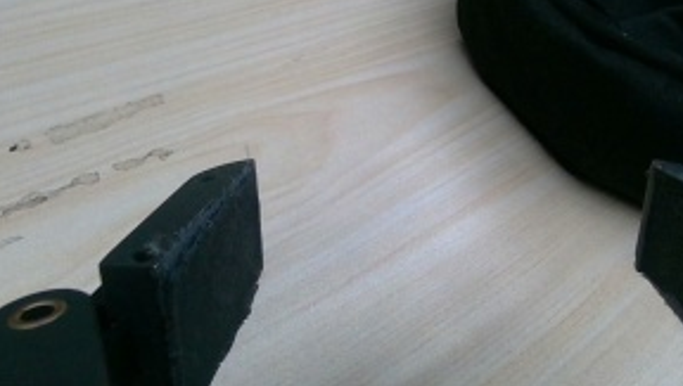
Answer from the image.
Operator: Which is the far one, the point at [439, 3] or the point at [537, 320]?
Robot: The point at [439, 3]
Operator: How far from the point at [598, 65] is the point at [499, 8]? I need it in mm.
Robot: 49 mm
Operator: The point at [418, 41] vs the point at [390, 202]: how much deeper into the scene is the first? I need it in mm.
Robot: 52 mm
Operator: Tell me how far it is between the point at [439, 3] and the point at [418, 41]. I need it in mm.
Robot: 34 mm
